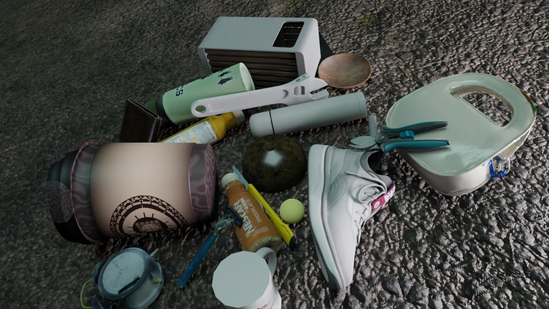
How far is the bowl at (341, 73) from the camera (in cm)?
85.3
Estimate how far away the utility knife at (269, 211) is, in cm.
66.0
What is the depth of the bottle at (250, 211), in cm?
63.4
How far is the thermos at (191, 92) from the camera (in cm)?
81.8
